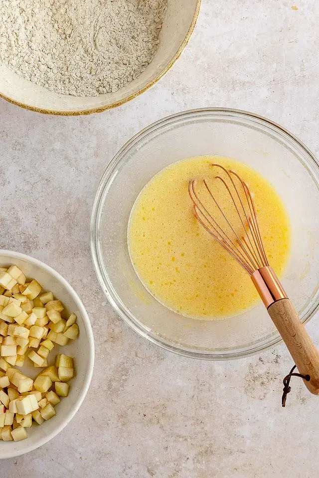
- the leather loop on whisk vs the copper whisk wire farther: copper whisk wire
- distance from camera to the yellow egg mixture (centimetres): 65.4
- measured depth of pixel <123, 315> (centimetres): 65.4
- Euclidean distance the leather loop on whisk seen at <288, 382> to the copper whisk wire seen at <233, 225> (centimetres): 17.8
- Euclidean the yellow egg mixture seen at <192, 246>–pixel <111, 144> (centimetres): 14.0
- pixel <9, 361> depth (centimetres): 64.2
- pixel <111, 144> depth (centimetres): 67.7
